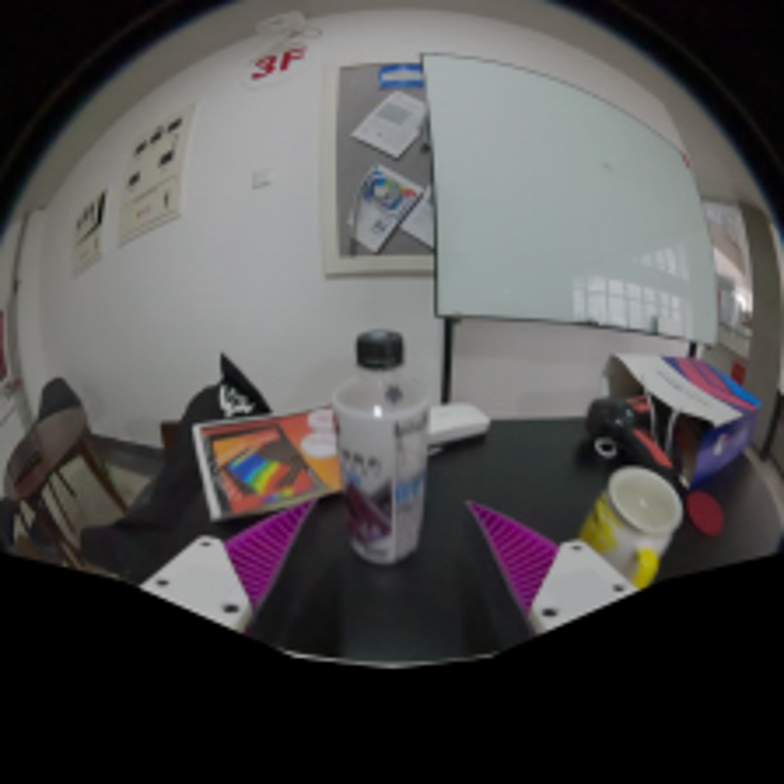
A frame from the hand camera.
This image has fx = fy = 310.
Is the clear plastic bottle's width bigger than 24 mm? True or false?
true
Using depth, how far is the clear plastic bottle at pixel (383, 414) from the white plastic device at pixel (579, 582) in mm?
136 mm
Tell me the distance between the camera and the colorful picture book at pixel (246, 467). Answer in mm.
345 mm
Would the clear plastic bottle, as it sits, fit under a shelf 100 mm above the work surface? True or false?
false
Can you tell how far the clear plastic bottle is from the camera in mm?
178 mm
